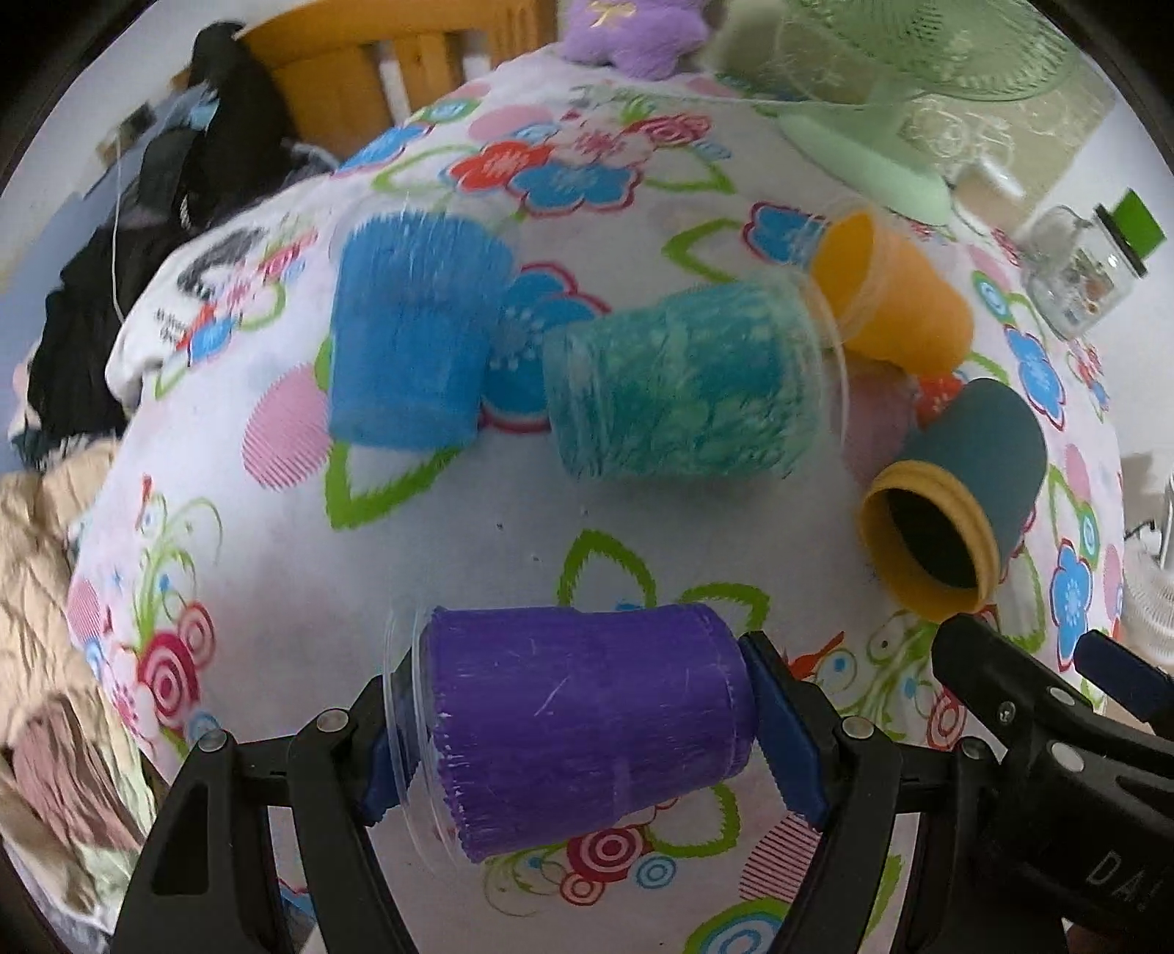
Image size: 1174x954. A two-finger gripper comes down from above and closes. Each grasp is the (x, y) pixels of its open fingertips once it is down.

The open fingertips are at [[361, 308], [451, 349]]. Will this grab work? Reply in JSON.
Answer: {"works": false, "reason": "too_narrow"}

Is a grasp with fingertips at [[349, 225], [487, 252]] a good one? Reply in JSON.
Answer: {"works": false, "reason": "finger_hits_object"}

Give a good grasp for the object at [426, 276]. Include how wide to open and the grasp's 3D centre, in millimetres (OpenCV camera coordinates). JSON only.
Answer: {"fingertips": [[317, 341], [519, 325]], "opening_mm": 78, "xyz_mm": [-63, -62, 137]}

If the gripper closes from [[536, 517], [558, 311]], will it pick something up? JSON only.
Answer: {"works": false, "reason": "slips"}

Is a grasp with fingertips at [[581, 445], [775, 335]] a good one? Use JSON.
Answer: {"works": false, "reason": "slips"}

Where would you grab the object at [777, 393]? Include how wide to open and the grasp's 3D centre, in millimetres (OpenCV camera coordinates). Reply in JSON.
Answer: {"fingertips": [[662, 294], [680, 503]], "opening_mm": 76, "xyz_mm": [25, -39, 133]}

